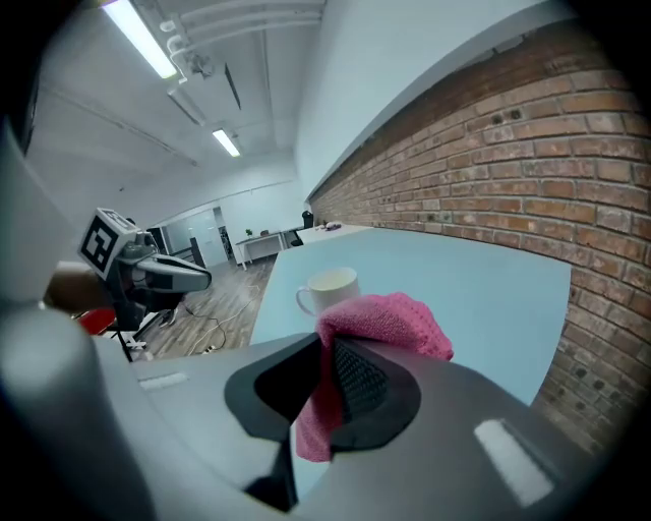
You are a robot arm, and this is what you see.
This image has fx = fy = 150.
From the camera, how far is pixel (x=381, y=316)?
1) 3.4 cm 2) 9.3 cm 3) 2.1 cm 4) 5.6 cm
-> 2
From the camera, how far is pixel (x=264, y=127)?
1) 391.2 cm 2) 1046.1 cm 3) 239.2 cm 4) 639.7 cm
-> 3
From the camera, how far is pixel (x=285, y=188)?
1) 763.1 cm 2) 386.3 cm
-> 2
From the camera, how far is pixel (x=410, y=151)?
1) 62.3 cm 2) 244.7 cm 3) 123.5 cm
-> 1
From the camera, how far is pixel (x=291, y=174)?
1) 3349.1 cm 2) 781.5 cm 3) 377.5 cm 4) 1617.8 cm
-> 3
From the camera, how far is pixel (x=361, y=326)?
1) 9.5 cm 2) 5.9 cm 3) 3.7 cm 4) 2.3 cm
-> 1
